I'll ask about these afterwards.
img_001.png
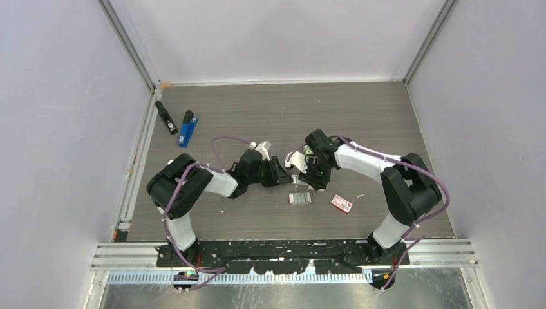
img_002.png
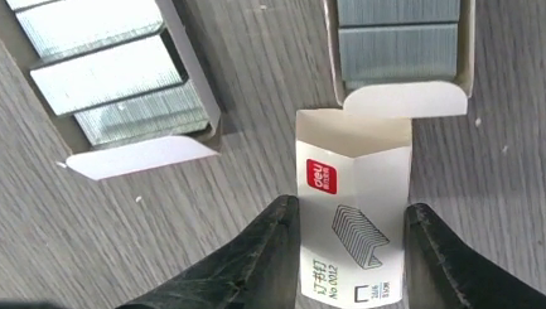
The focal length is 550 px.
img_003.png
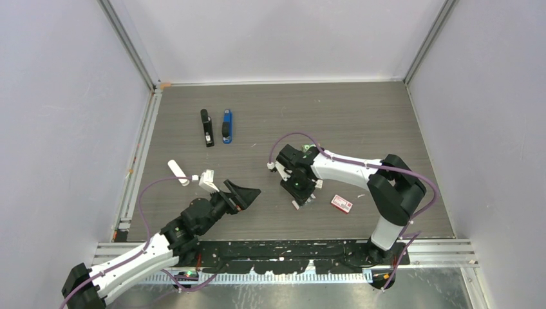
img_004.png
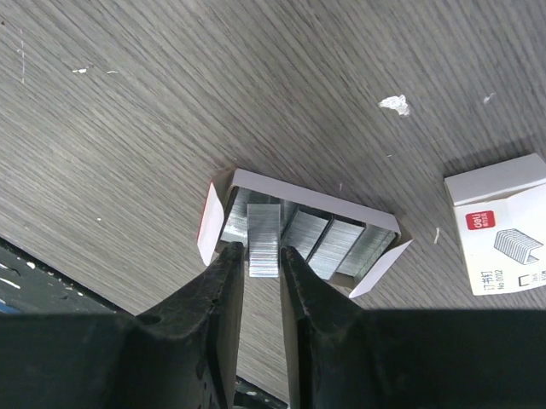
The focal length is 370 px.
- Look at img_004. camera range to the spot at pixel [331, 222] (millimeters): 139
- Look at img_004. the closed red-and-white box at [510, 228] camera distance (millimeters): 127
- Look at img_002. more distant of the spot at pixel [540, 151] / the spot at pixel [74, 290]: spot at pixel [74, 290]
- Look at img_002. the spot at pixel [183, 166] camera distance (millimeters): 163
